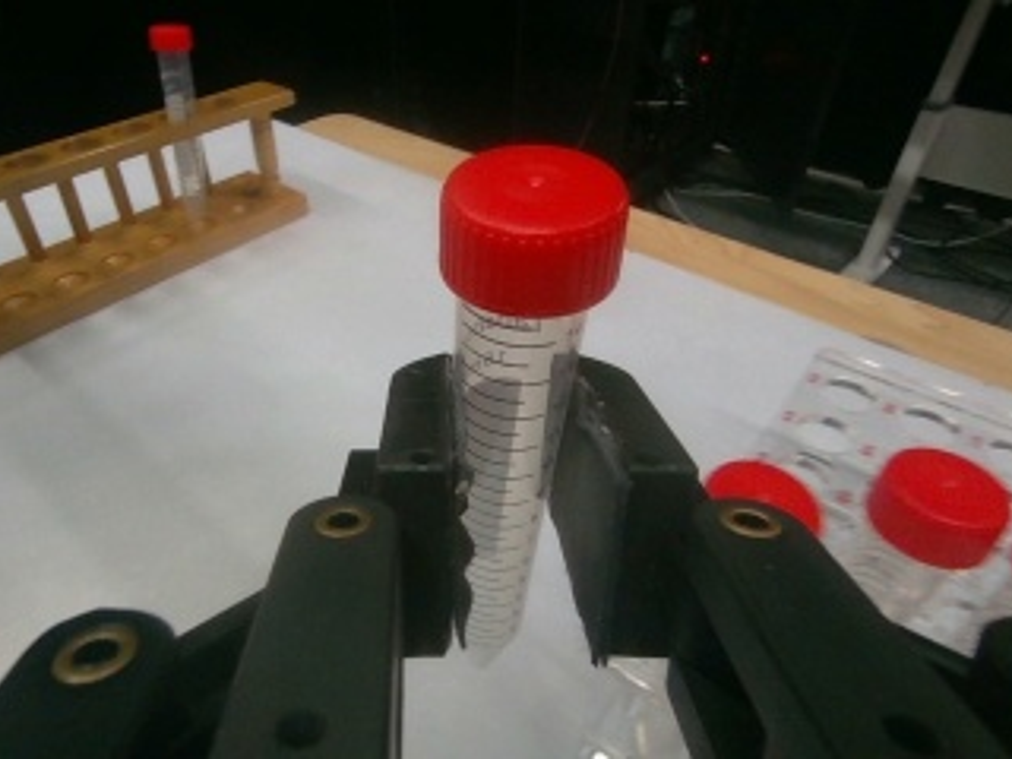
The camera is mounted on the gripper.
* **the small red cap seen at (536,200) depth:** 6 centimetres
